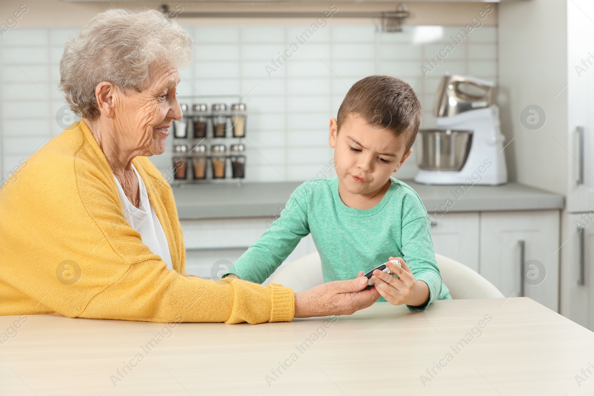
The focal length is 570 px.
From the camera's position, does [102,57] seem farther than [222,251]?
No

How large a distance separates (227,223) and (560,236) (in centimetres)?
124

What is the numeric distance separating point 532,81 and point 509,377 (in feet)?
6.21

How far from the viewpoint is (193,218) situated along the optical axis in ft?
6.64

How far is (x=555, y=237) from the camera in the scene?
2.14 metres

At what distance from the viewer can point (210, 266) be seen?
2060mm

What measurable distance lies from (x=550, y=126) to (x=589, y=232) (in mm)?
434

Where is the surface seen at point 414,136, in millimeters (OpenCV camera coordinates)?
(236, -123, 1145)

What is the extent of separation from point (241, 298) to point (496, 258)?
150cm

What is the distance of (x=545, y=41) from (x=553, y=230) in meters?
0.74

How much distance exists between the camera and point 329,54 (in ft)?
8.43

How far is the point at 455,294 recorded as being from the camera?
4.34ft

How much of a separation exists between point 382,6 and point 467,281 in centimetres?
163

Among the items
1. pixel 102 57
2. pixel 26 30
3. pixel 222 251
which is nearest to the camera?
pixel 102 57

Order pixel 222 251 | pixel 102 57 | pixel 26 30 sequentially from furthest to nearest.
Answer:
pixel 26 30 → pixel 222 251 → pixel 102 57

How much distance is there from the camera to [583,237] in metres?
2.09

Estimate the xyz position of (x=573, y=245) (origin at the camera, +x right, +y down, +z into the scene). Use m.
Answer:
(1.02, 0.18, 2.10)

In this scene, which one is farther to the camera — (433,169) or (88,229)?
(433,169)

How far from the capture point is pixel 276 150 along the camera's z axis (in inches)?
103

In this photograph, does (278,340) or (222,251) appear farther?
(222,251)

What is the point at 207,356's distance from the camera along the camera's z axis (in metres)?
0.80

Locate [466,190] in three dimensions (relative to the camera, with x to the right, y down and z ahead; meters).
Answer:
(0.67, -0.03, 2.24)

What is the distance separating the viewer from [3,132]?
249 centimetres
